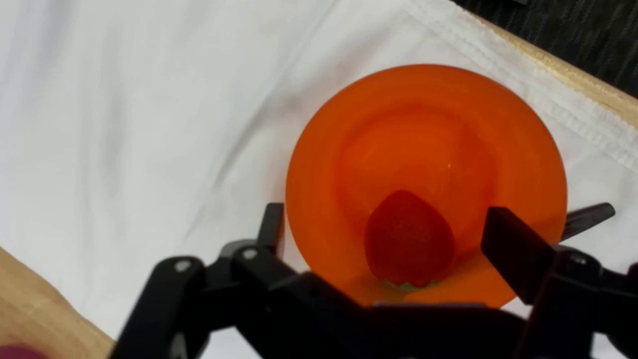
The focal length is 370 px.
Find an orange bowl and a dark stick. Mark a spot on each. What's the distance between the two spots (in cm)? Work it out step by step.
Orange bowl: at (418, 85), depth: about 16.7 cm
Dark stick: at (590, 219), depth: about 19.0 cm
Offset in the image plane: about 11.5 cm
Depth offset = 19.0 - 16.7 = 2.3 cm
Distance = sqrt(offset in the image plane^2 + depth offset^2) = sqrt(11.5^2 + 2.3^2) = 11.7 cm
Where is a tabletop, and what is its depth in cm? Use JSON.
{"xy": [30, 294], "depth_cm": 29.6}
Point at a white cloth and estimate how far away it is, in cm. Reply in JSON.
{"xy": [149, 124], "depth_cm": 23.5}
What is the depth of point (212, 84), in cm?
22.0
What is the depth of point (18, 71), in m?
0.249
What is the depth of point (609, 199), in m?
0.187
